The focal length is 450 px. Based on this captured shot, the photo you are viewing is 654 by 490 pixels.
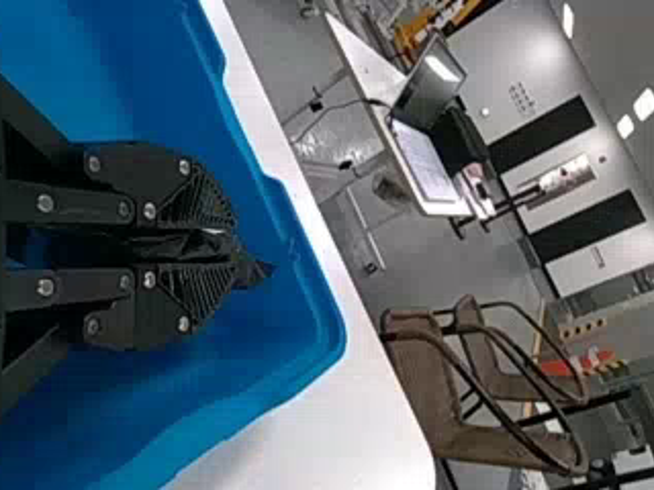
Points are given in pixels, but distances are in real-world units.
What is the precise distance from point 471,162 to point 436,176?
0.17m

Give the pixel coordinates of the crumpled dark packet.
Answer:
(252,270)

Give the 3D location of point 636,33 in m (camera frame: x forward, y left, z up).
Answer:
(5.030, -3.823, 2.624)

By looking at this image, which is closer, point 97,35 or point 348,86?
point 97,35

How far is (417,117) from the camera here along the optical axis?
1261mm

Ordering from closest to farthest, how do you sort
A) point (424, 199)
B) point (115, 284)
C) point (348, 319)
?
point (115, 284) → point (348, 319) → point (424, 199)

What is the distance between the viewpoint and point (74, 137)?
0.28 meters

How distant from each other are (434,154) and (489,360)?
0.90 meters

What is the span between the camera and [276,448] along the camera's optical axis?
0.995 ft

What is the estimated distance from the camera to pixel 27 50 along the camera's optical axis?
28.0cm

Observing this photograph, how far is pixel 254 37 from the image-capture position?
2584 millimetres

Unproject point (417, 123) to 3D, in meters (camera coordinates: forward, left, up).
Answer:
(1.291, -0.272, 0.361)

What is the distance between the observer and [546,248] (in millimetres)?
9407

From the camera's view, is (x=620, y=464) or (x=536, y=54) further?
(x=536, y=54)

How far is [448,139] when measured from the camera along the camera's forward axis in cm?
139.4

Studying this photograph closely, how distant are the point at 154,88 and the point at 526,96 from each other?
9466mm

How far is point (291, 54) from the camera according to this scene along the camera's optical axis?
9.609 ft

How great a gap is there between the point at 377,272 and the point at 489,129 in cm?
751.0
